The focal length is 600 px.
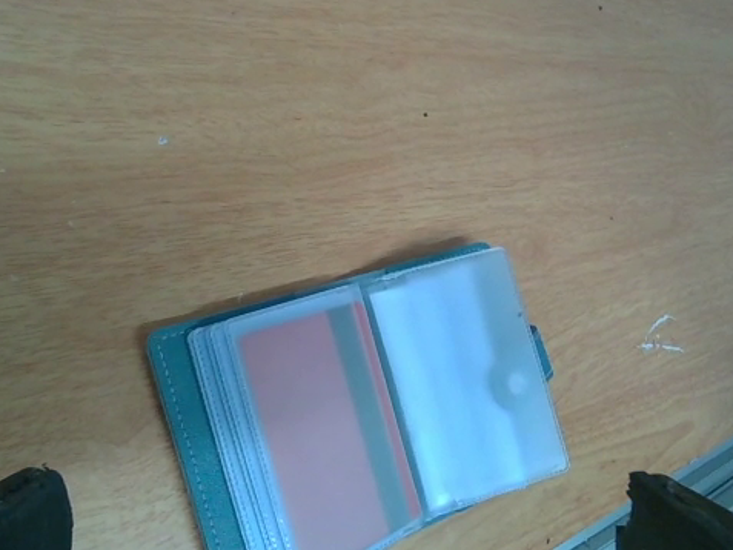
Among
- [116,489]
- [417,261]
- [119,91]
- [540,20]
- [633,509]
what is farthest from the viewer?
[540,20]

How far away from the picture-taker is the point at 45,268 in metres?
0.178

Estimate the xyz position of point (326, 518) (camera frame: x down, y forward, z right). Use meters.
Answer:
(0.083, 0.202, -0.014)

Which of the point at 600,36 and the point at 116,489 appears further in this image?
the point at 600,36

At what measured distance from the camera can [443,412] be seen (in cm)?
23.6

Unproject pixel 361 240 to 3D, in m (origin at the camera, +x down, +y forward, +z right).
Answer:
(-0.014, 0.249, -0.002)

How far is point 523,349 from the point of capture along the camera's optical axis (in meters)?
0.246

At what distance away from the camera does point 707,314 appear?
15.68 inches

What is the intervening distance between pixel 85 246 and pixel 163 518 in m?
0.089

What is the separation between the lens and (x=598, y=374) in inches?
12.69

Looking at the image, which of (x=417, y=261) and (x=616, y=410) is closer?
(x=417, y=261)

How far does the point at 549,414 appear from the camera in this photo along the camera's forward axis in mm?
243

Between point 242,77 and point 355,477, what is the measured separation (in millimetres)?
155

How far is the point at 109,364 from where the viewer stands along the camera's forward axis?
0.184 metres

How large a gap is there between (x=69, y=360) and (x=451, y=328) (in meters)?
0.140

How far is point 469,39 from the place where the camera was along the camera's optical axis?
1.019ft

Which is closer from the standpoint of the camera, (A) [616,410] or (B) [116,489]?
(B) [116,489]

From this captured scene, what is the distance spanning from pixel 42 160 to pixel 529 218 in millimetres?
225

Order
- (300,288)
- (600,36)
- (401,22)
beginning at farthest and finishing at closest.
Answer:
(600,36), (401,22), (300,288)

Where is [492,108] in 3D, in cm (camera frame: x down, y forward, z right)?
(-8.4, 31.1, 6.4)

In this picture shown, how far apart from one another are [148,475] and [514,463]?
0.455ft

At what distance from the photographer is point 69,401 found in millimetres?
175

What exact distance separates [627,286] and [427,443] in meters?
0.183
